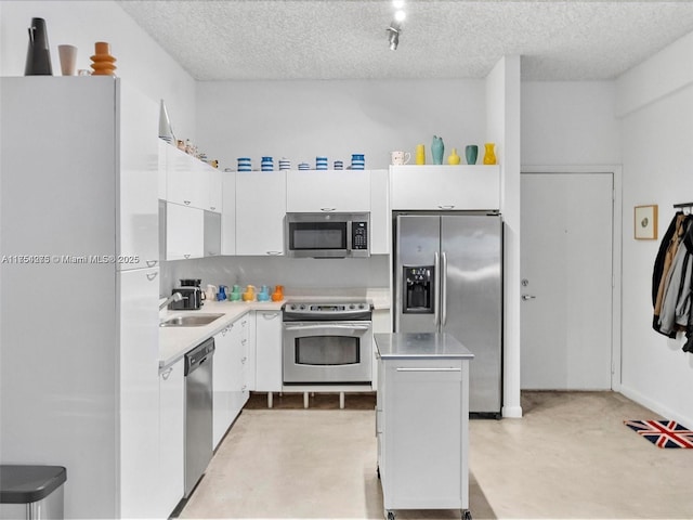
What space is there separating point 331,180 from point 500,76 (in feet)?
5.53

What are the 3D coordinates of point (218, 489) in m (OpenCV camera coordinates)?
(-0.74, 1.33, 3.15)

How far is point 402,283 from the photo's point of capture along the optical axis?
4449 millimetres

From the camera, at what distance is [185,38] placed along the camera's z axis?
13.5ft

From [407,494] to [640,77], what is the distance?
13.3ft

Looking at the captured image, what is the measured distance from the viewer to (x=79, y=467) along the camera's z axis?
212 centimetres

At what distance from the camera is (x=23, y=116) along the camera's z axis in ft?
6.80

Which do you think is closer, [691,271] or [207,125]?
[691,271]

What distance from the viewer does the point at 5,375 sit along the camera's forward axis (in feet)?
6.86

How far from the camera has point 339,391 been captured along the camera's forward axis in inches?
185

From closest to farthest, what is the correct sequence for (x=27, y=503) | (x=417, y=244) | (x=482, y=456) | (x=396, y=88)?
(x=27, y=503)
(x=482, y=456)
(x=417, y=244)
(x=396, y=88)

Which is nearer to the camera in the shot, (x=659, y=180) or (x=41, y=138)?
(x=41, y=138)

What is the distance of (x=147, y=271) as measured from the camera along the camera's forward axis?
234 centimetres

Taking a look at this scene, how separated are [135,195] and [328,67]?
309 cm

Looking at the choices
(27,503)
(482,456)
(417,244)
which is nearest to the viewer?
(27,503)

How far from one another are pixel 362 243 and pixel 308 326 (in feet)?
2.89

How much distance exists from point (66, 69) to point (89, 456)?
5.07 feet

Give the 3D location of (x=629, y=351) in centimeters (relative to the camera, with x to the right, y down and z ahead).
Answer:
(262, 85, 504)

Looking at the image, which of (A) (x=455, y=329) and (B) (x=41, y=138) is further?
(A) (x=455, y=329)

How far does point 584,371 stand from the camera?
5.23 meters

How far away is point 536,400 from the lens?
4922 mm

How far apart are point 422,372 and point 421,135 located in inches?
123

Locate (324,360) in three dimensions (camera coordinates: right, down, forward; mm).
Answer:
(-191, 864, 4688)
